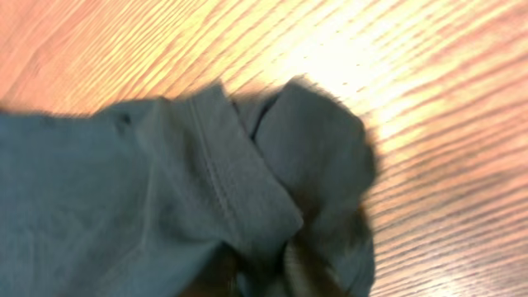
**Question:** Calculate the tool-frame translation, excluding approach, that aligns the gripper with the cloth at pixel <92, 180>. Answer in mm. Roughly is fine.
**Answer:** 158 mm to the left and 59 mm down

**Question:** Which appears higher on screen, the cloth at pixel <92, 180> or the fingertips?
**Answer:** the cloth at pixel <92, 180>

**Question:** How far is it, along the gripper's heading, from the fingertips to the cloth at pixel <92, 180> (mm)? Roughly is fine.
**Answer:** 139 mm

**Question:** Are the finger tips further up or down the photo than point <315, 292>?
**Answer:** up

